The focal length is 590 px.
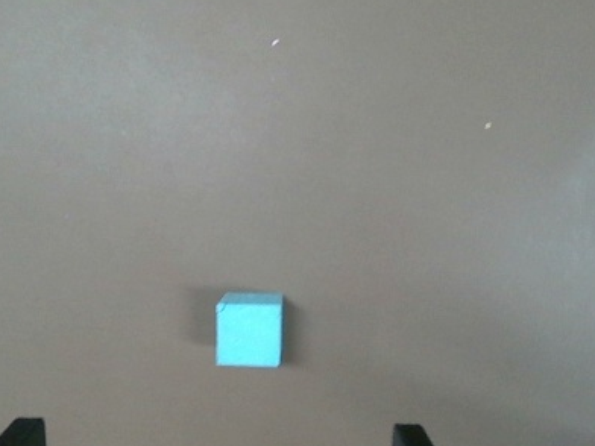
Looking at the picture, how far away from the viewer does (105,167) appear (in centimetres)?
60.4

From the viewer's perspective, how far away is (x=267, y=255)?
607mm

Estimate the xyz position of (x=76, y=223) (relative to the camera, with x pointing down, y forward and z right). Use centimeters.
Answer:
(0.1, 60.7, -23.4)

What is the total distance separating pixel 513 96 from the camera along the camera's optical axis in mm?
599

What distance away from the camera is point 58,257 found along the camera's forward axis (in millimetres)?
609

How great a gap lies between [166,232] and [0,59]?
25.3 cm

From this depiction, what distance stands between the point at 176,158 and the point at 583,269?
427 mm

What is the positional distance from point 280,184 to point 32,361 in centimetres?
32.9

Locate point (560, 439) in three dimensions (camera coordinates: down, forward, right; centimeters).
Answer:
(22.2, 61.7, 26.9)

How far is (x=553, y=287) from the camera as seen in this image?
609 mm

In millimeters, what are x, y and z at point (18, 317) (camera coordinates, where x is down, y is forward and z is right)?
(102, 612, -301)

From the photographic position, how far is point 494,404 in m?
0.61

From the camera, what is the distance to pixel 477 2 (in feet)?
1.95

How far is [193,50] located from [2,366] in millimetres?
396

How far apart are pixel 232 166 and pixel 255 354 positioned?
7.53 inches

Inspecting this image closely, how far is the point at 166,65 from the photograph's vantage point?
1.962 feet

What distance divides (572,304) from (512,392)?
0.355 feet

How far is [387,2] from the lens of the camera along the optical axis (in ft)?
1.95
